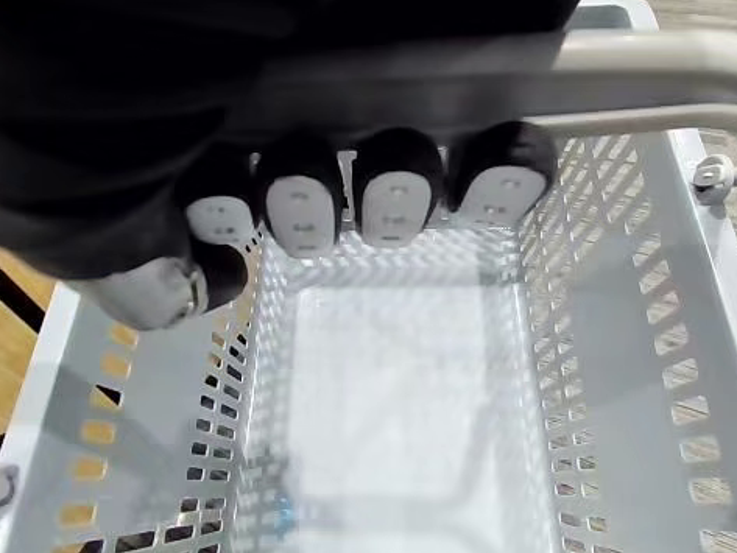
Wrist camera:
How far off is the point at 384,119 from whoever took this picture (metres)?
0.079
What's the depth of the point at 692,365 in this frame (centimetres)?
19.2
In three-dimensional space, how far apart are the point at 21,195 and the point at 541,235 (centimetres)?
34.6
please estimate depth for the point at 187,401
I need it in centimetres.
27.1
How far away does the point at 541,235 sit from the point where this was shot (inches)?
14.0
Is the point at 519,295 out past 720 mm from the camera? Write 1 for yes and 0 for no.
0
